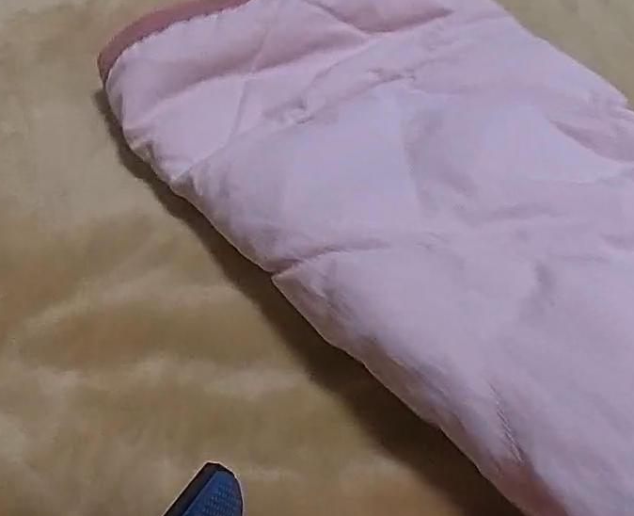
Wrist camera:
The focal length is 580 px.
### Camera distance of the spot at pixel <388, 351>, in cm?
About 13 cm.

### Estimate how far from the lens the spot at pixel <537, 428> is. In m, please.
About 0.11 m.

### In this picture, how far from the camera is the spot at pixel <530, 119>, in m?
About 0.18 m.

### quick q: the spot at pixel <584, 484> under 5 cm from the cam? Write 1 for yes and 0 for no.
0

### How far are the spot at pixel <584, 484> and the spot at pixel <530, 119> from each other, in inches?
About 5 in.

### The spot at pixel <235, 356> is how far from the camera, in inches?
About 6 in.

